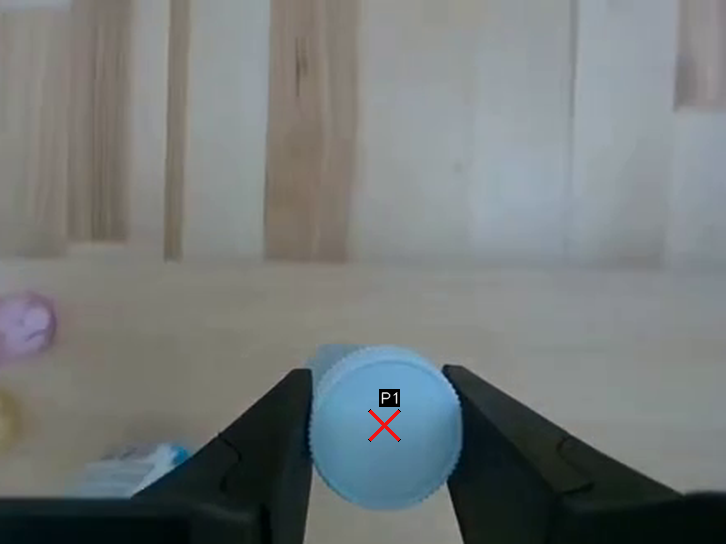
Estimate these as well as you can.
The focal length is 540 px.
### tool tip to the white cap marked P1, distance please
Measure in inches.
0.9 in

